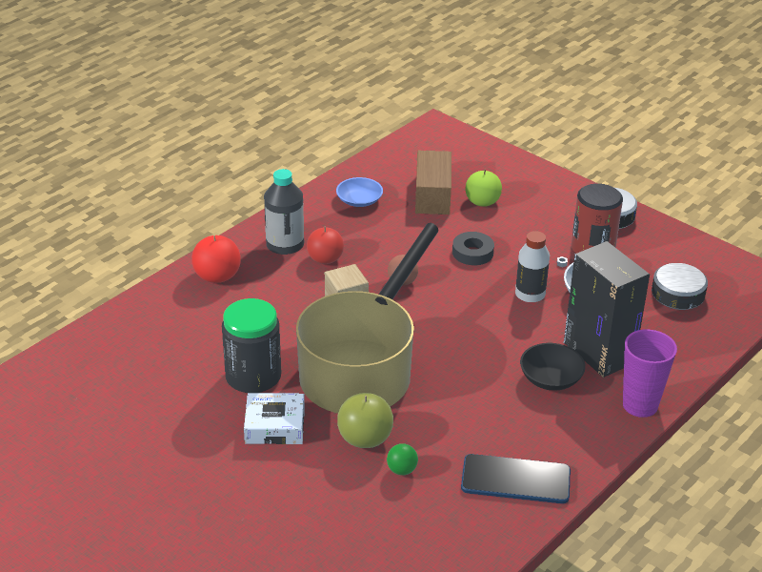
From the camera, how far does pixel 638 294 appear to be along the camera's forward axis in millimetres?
1973

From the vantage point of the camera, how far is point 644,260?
7.452 ft

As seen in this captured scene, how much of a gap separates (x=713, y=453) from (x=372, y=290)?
0.964 m

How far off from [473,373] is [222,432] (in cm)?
38.6

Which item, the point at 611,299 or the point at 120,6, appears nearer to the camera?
the point at 611,299

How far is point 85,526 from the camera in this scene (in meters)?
1.795

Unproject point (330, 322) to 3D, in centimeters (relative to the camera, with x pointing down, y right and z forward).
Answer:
(5.5, -7.5, 206.2)

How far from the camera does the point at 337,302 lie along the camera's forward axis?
204.5 centimetres

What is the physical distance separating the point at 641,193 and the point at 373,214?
4.429 feet

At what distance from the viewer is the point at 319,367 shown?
6.336 feet

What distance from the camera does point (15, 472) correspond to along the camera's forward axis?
1.870m

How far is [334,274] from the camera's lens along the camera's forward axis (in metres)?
2.144

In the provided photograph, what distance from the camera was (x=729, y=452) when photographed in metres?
2.785

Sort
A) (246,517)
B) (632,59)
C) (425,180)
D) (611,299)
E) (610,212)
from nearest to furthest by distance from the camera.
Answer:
1. (246,517)
2. (611,299)
3. (610,212)
4. (425,180)
5. (632,59)

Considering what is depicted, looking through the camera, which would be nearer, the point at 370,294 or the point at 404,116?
the point at 370,294

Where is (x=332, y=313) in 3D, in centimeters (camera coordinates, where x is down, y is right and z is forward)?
(4.1, -7.2, 205.3)

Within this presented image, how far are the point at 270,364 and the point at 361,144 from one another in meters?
1.783
